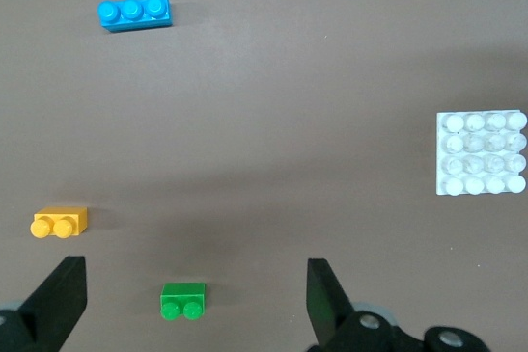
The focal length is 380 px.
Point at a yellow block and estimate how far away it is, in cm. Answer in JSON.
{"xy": [61, 223], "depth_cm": 51.1}
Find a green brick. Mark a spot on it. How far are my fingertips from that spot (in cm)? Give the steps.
Where the fingertips would meet: at (198, 266), depth ≈ 16.4 cm
Green brick: at (183, 301), depth ≈ 53.3 cm
Ahead = object depth - fingertip depth = 53.3 - 16.4 = 36.9 cm
Right of the fingertips ≈ -4.4 cm
Down from the fingertips ≈ 19.1 cm
Distance = sqrt(ahead^2 + right^2 + down^2) = sqrt(36.9^2 + (-4.4)^2 + 19.1^2) = 41.8 cm
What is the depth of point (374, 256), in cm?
58.0
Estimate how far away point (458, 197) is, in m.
0.578
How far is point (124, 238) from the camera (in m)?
0.566
